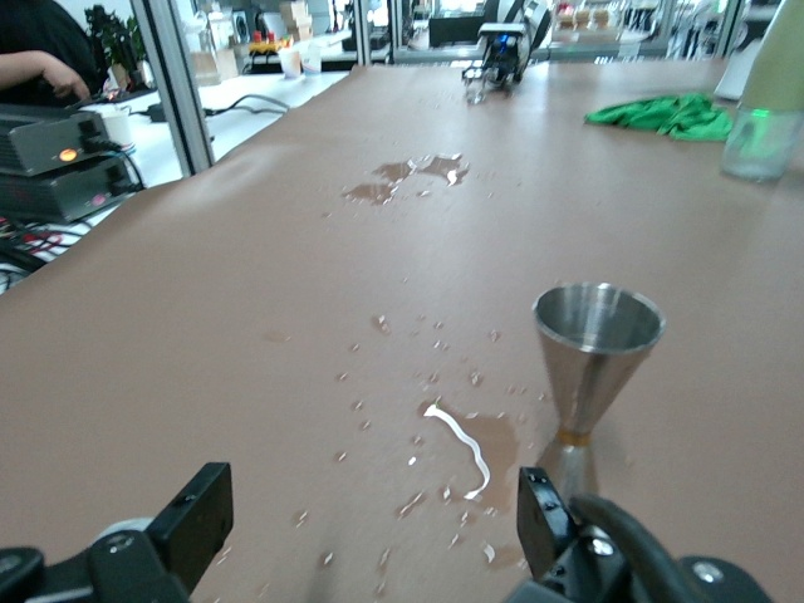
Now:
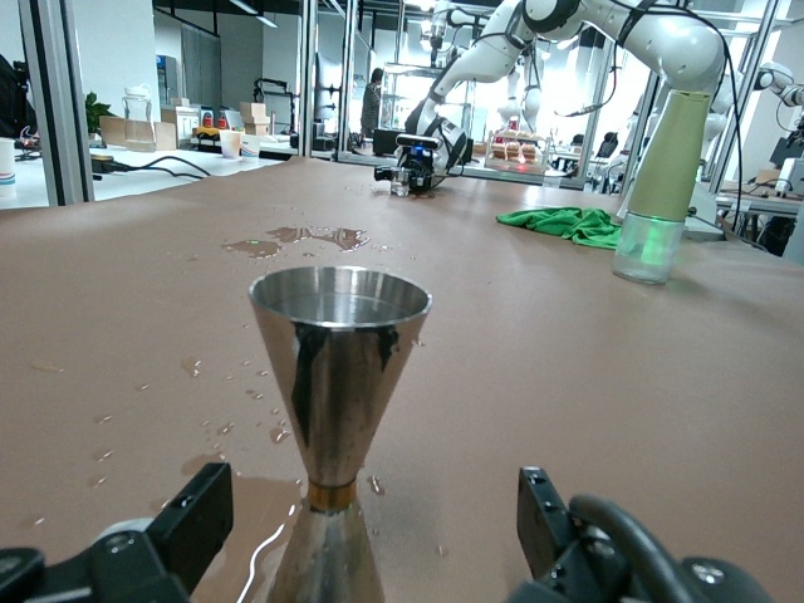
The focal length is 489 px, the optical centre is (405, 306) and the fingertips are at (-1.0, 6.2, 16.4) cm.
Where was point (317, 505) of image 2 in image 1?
[566, 444]
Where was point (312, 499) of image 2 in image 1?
[561, 439]
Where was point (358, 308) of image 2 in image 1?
[600, 317]
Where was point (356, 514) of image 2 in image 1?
[592, 448]
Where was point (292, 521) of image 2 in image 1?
[532, 448]
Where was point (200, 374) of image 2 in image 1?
[391, 331]
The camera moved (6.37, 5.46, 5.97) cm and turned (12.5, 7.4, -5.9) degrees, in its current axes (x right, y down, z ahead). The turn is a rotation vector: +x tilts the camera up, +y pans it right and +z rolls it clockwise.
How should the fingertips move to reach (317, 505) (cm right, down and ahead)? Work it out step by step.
Match in image 1: (566, 444)
Lens distortion: small
With the camera's turn undone = (566, 444) rotated by (-12.5, -7.4, 5.9) degrees = (489, 576)
Parallax in x = 489 - 317 = 172 px
Pixels from centre = 489 - 405 = 84 px
Depth = (focal length * move right - pixels from centre * move ahead) / parallax = (489 * 6.37 - 84 * 5.97) / 172 = (3114.93 - 501.48) / 172 = 2613.45 / 172 = 15.2 cm
Right of the camera = (x - centre x) * depth / focal length = (317 - 405) * 15.2 / 489 = -2.7 cm
Down from the camera = (y - centre y) * depth / focal length = (505 - 306) * 15.2 / 489 = 6.2 cm
Offset = (right, down, depth) - fingertips = (-2.7, 6.2, 15.2) - (-1.0, 6.2, 16.4) = (-1.7, 0.0, -1.2) cm
If I closed now, would that point be between the fingertips? yes
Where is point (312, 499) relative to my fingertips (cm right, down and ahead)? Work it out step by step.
Match in image 1: (561, 439)
Lens distortion: small
With the camera's turn undone = (561, 439) rotated by (-12.5, -7.4, 5.9) degrees = (484, 570)
Parallax in x = 484 - 312 = 172 px
Pixels from centre = 484 - 405 = 79 px
Depth = (focal length * move right - pixels from centre * move ahead) / parallax = (489 * 6.37 - 79 * 5.97) / 172 = (3114.93 - 471.63) / 172 = 2643.3 / 172 = 15.4 cm
Right of the camera = (x - centre x) * depth / focal length = (312 - 405) * 15.4 / 489 = -2.9 cm
Down from the camera = (y - centre y) * depth / focal length = (499 - 306) * 15.4 / 489 = 6.1 cm
Offset = (right, down, depth) - fingertips = (-2.9, 6.1, 15.4) - (-1.0, 6.2, 16.4) = (-1.9, -0.1, -1.0) cm
If I closed now, would that point be between the fingertips? yes
